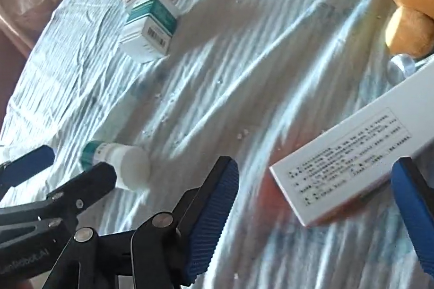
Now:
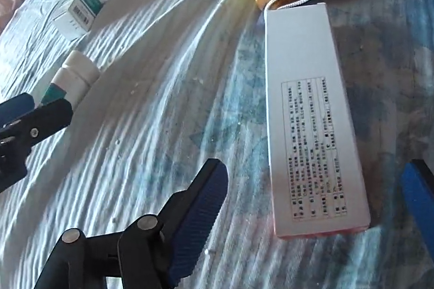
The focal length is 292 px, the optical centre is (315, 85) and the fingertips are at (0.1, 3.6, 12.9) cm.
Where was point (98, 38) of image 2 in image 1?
[182, 64]
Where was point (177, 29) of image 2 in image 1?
[288, 66]
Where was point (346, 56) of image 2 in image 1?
out of view
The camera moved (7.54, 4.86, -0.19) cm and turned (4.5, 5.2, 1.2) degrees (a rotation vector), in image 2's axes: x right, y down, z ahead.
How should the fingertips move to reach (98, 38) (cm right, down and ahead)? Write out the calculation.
Match in image 1: (182, 64)
Lens distortion: too large to triangulate
Depth ≈ 22.1 cm
Right of the camera ≈ -20.8 cm
Down from the camera ≈ -4.5 cm
From the fingertips = (right, down, depth) - fingertips = (-20.8, -4.5, 22.1) - (0.1, 3.6, 12.9) = (-20.9, -8.1, 9.2) cm
If I closed now, would that point be between the fingertips? no
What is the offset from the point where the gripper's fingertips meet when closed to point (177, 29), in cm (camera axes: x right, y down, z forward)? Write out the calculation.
Match in image 1: (288, 66)
Lens distortion: too large to triangulate
Depth ≈ 20.9 cm
Right of the camera ≈ -10.8 cm
Down from the camera ≈ -4.4 cm
From the fingertips = (right, down, depth) - fingertips = (-10.8, -4.4, 20.9) - (0.1, 3.6, 12.9) = (-10.9, -8.0, 8.0) cm
If I closed now, would that point be between the fingertips? no
